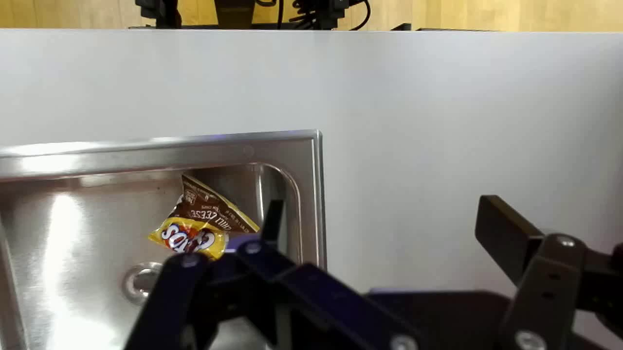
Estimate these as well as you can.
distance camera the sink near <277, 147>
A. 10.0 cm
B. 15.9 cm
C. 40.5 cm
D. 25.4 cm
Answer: C. 40.5 cm
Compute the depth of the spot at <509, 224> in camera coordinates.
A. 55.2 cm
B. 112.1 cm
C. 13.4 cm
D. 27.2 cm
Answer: C. 13.4 cm
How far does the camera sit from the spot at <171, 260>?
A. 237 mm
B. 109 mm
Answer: B. 109 mm
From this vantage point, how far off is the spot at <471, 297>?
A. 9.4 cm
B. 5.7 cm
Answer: A. 9.4 cm
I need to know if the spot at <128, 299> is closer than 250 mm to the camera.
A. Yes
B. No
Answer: B. No
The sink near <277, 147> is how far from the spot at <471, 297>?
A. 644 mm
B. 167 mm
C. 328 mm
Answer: C. 328 mm
